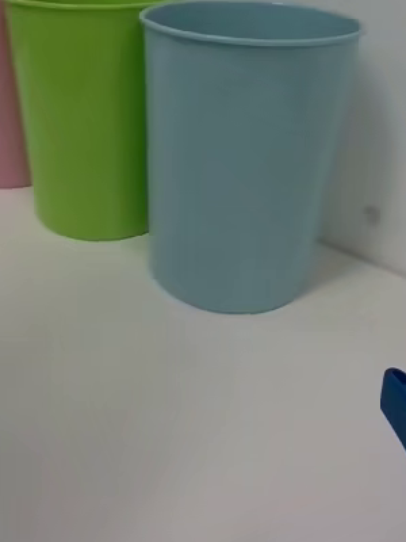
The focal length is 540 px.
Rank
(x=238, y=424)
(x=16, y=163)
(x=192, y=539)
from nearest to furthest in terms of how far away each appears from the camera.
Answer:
(x=192, y=539), (x=238, y=424), (x=16, y=163)

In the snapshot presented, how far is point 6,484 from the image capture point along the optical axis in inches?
12.19

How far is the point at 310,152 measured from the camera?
0.378 metres

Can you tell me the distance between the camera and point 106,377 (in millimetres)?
381

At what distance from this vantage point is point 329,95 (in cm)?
35.7

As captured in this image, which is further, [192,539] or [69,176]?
[69,176]

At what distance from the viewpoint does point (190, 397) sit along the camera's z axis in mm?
370

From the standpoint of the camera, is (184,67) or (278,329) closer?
(184,67)

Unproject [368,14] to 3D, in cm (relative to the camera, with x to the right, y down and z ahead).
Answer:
(13.4, -20.8, 42.3)

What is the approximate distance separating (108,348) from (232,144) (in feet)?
0.579

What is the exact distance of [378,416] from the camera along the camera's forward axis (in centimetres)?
36.6

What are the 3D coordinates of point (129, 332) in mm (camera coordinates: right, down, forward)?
(-58, 48, 419)

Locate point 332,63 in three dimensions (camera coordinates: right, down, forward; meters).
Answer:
(0.083, -0.134, 0.339)

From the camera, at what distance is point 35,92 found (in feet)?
1.485

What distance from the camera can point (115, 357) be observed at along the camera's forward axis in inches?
15.65

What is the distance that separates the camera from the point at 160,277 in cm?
47.0

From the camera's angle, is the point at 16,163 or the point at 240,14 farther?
the point at 16,163

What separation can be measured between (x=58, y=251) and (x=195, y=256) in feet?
0.506

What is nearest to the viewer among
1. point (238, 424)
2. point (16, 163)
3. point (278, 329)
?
point (238, 424)

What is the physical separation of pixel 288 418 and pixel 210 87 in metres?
0.224

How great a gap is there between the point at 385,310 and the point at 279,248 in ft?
0.374

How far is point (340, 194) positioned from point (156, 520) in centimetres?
34.0

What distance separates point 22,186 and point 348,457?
1.495ft
